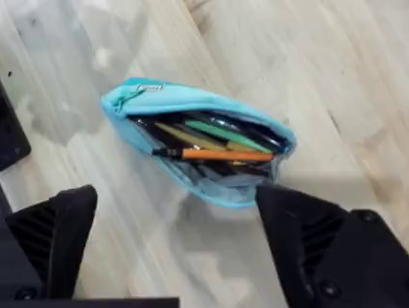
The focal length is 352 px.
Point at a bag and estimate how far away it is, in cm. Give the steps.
Location: (150, 96)
Edge pixels: (117, 87), (275, 180)
Span in the image = √((275 − 117)² + (180 − 87)²) = 183 px
Real span ≈ 20.7 cm
Depth = focal length × real span ÷ span in the image = 352 × 20.7 ÷ 183 = 39.8 cm
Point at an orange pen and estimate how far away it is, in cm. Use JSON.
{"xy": [232, 153], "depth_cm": 39.1}
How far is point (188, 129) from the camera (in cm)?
42.3
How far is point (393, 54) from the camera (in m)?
0.403
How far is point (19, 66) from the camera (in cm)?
51.5
